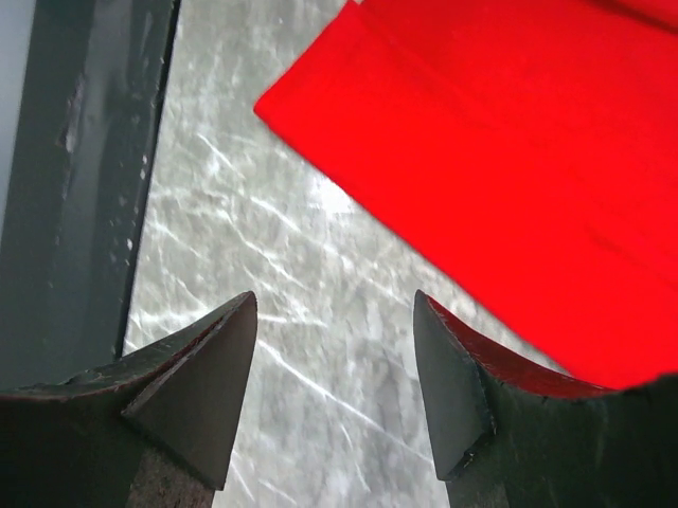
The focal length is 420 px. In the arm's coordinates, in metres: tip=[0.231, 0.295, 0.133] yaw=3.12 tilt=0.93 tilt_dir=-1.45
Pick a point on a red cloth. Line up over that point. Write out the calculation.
Red cloth: pixel (502, 131)
Where the gripper would land: (376, 288)
Offset right in the picture: about 0.077 m
Offset up in the picture: about 0.094 m
Picture right, in the arm's axes = (cos(yaw), sin(yaw)) = (cos(3.12), sin(3.12)) = (-1.000, 0.022)
Picture up, in the arm's axes = (-sin(yaw), cos(yaw)) = (-0.022, -1.000)
Move = offset right * picture right + offset up * picture up = 0.077 * (-1.000, 0.022) + 0.094 * (-0.022, -1.000) = (-0.079, -0.092) m
Target = tip + move = (0.231, 0.295) + (-0.079, -0.092) = (0.152, 0.203) m
Distance to move = sqrt((-0.079)^2 + (-0.092)^2) = 0.121 m
Lined up already (within 0.02 m)? 0.121 >= 0.02, so no
